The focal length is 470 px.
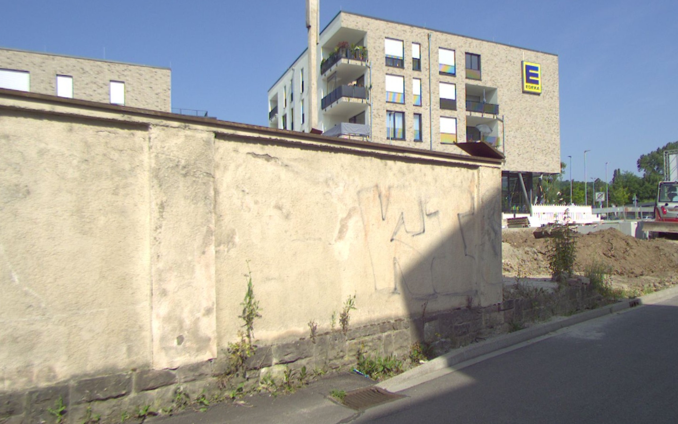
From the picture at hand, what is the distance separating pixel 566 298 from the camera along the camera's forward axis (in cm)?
817

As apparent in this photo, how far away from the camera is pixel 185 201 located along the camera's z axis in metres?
4.16

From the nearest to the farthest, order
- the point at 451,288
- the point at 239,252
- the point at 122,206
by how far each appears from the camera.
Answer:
1. the point at 122,206
2. the point at 239,252
3. the point at 451,288

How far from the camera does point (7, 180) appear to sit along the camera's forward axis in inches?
136

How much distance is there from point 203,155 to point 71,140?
101 cm

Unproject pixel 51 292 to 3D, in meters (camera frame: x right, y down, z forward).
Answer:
(-2.13, 0.58, 3.56)

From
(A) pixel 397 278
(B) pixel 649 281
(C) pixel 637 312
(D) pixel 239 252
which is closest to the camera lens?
(D) pixel 239 252

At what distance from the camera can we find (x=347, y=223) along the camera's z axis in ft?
17.4

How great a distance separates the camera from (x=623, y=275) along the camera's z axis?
490 inches

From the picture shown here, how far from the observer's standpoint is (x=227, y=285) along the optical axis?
14.4 ft

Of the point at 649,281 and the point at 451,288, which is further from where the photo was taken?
the point at 649,281

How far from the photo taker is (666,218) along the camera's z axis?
1919 cm

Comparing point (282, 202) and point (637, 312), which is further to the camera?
point (637, 312)

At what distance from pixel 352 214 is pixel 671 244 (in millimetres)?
17203

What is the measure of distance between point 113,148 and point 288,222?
1.73 metres

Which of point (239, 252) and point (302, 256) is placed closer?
point (239, 252)

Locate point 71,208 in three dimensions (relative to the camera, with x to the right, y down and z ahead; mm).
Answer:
(-2047, -21, 3680)

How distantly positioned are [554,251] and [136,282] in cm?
770

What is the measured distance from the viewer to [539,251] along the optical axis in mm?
13934

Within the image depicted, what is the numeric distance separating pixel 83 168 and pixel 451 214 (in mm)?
4462

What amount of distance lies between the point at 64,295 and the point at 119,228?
618 mm

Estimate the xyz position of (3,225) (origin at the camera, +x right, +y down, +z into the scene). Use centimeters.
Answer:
(-238, 9, 342)

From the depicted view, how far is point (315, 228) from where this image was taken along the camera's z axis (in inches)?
198
